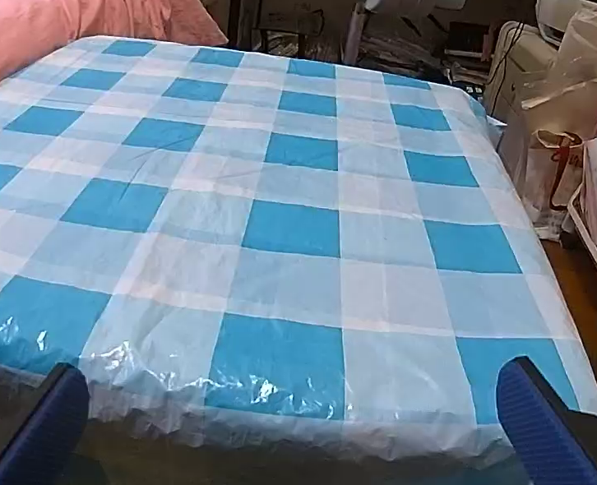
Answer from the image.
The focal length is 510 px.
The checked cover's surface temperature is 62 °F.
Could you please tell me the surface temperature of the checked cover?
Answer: The checked cover's surface temperature is 62 °F.
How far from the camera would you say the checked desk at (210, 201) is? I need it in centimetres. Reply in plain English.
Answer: Roughly 31.9 cm.
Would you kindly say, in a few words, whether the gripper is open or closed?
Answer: Open, with fingers apart
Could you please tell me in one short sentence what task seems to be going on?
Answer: The gripper is held open over a covered surface with nothing between its fingers, so no specific task is clear yet.
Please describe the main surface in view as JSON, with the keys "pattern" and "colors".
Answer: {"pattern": "checked", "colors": ["blue", "light blue", "white"]}
